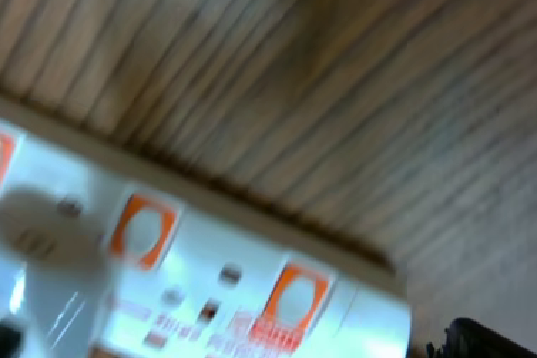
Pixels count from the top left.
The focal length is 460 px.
Q1. how far is the white socket strip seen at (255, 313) away from the gripper tips
(1) 130 millimetres
(2) 61 millimetres
A1. 2

